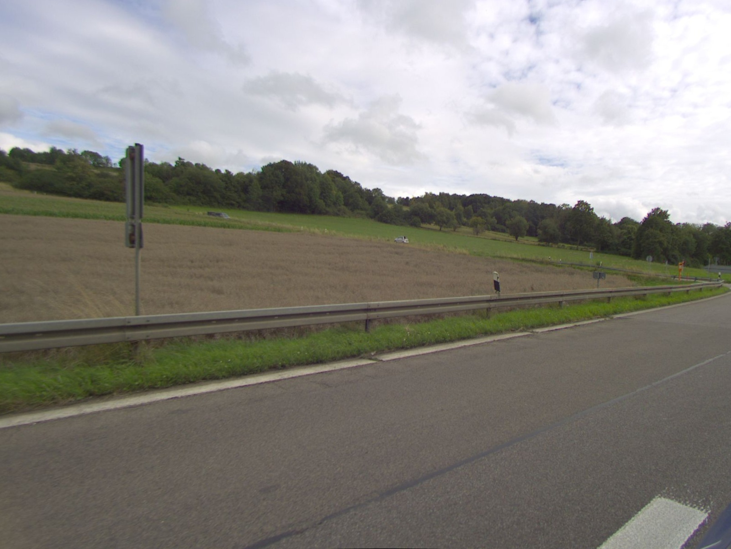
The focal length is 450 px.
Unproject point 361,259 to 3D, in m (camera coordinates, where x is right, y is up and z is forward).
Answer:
(-0.39, 1.52, 46.30)

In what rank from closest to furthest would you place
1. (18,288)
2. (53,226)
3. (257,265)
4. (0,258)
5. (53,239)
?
(18,288), (0,258), (257,265), (53,239), (53,226)

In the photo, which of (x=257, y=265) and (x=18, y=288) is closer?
(x=18, y=288)

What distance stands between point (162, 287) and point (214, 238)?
34.7 metres

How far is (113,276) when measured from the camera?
24.1 m

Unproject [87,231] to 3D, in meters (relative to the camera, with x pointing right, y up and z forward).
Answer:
(-28.97, 4.37, 48.94)

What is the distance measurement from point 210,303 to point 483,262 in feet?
145

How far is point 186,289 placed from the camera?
68.7ft

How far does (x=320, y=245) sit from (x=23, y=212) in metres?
39.5

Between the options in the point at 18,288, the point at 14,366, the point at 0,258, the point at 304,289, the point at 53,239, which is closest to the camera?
the point at 14,366

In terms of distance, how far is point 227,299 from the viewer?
1788 centimetres

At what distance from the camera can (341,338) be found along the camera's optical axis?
7.81 metres

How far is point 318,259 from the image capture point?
42730mm

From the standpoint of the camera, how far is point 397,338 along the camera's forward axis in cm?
822

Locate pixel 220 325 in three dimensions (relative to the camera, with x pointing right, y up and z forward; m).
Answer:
(-2.07, -0.71, 6.62)

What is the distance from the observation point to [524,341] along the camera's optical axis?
8.97m

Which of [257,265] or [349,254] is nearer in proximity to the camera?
[257,265]

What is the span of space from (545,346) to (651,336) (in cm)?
327

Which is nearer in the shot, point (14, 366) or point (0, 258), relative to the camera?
point (14, 366)

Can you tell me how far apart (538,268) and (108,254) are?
46.8 m

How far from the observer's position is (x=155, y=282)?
898 inches

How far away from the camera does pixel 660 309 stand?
16177 mm

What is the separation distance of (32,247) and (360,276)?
22.5 metres
